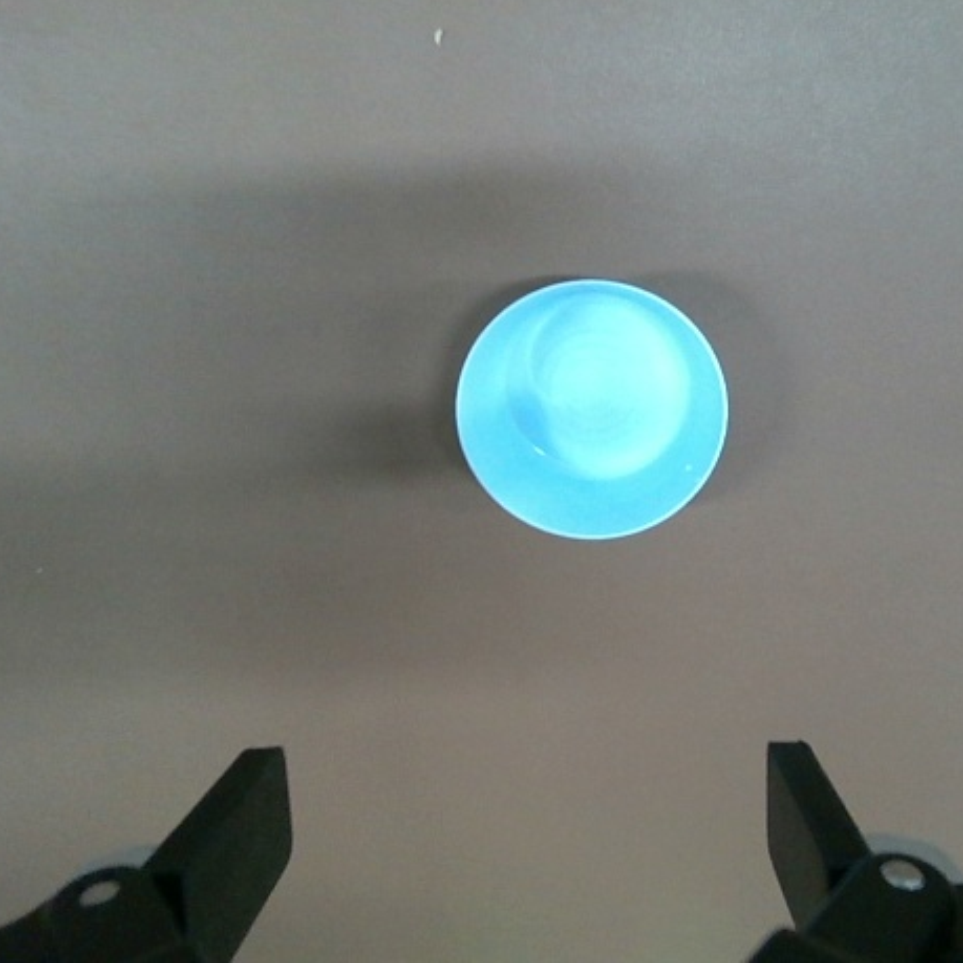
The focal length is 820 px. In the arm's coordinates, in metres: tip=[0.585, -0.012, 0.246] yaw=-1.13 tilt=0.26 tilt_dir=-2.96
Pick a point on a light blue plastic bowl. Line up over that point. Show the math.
Light blue plastic bowl: pixel (592, 405)
Where the gripper would land: (588, 404)
Error right in the picture ≈ 0.003 m
Error up in the picture ≈ -0.001 m
Picture right, in the arm's axes = (cos(yaw), sin(yaw)) = (cos(-1.13), sin(-1.13)) = (0.427, -0.904)
Picture up, in the arm's axes = (-sin(yaw), cos(yaw)) = (0.904, 0.427)
Move = error right × picture right + error up × picture up = 0.003 × (0.427, -0.904) + (-0.001) × (0.904, 0.427) = (0.000, -0.003) m
Target = tip + move = (0.585, -0.012) + (0.000, -0.003) = (0.585, -0.015) m
Distance to move = √(0.000² + (-0.003)²) = 0.003 m
Lined up to begin with (within 0.02 m)? 0.003 < 0.02, so yes
